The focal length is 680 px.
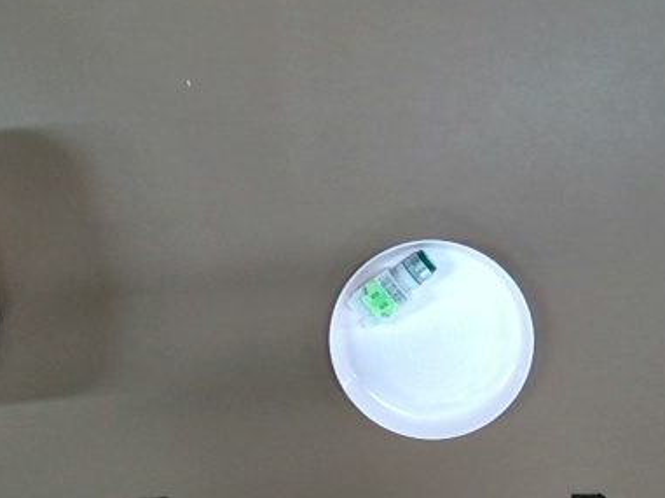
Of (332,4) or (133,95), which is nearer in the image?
(332,4)

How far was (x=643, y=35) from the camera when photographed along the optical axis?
1.827 ft

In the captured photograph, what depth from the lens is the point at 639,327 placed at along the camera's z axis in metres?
0.586

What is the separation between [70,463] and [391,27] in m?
0.523

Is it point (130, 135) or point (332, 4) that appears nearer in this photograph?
point (332, 4)

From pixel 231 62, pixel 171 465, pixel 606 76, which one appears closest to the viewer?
pixel 606 76

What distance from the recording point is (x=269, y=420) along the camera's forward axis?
0.657 m

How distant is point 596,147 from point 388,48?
20.3cm

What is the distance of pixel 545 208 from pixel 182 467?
1.407ft

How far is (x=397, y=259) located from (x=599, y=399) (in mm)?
230

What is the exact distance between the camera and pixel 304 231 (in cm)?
62.9

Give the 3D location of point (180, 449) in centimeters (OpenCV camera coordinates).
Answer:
(-14.7, 19.6, 67.7)

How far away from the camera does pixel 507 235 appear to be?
59.8 cm

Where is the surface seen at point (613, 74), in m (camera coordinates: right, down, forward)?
(0.244, -0.153, 0.565)

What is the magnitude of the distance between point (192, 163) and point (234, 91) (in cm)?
7.6

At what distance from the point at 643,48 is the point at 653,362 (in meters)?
0.282

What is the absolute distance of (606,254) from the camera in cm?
58.4

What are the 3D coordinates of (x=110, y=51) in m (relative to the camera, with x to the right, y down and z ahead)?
(-0.198, -0.178, 0.639)

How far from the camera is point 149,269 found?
65.9cm

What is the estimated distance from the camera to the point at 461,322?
612 mm

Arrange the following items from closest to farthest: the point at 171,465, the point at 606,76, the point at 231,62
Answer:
the point at 606,76 → the point at 231,62 → the point at 171,465

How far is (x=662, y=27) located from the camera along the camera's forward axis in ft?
1.815

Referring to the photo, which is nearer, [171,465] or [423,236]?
[423,236]
